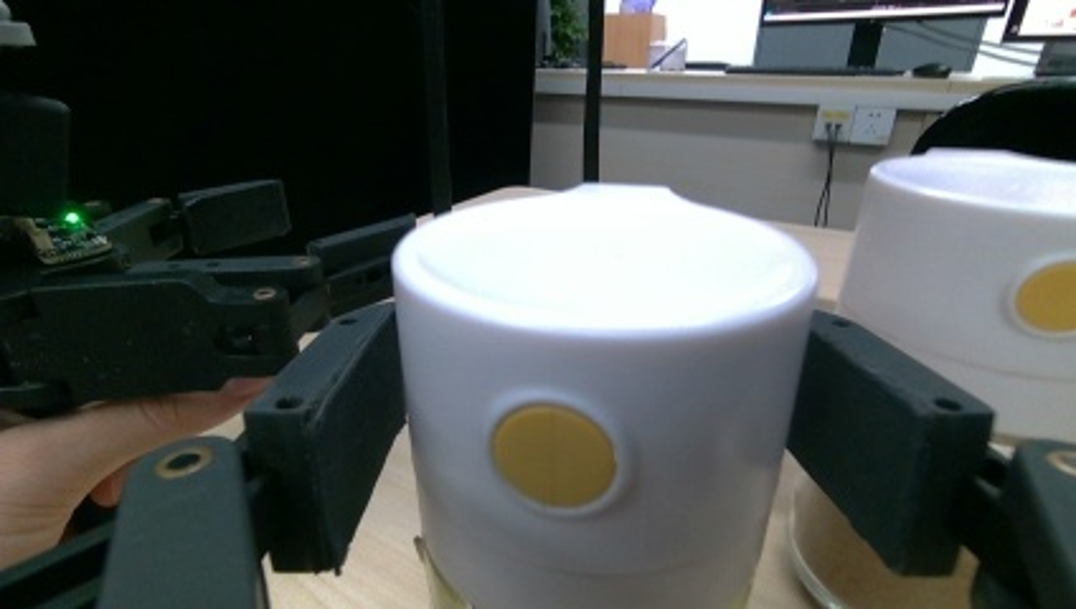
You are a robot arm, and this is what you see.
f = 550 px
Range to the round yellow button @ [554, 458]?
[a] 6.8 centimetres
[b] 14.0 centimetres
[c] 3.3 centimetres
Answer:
a
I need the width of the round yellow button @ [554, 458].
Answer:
1.5 centimetres.
